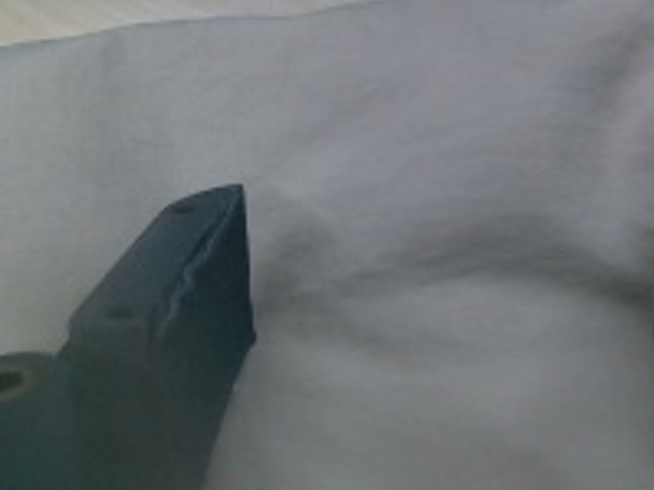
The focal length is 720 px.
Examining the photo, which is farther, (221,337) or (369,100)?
(369,100)

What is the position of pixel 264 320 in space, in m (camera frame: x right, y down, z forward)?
(-0.010, 0.012, 0.118)

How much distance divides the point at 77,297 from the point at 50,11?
0.086 m

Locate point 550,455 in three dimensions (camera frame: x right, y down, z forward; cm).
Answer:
(3.0, 2.8, 9.5)

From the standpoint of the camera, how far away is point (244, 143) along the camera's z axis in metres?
0.146

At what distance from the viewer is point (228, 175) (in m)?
0.142

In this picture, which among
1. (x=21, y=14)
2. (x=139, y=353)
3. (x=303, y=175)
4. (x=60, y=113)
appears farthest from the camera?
(x=21, y=14)

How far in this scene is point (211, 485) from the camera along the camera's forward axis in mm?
99

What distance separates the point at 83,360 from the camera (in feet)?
0.229

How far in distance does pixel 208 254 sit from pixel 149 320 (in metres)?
0.016

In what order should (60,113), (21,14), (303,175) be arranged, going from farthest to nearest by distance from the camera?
(21,14) → (60,113) → (303,175)

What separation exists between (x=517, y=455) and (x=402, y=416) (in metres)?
0.017

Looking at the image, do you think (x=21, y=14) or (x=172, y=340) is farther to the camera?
(x=21, y=14)

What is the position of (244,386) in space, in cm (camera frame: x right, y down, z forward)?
(-1.2, 2.1, 10.9)

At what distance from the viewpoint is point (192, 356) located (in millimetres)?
81

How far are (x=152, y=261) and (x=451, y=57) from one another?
0.302ft

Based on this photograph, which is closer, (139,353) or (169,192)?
(139,353)

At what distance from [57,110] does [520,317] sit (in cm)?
10.7

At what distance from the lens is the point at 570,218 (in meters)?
0.119

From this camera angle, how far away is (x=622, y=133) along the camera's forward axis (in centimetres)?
13.2

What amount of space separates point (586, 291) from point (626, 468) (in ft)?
0.101

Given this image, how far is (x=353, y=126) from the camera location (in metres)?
0.142

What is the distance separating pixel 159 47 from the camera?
0.164 m
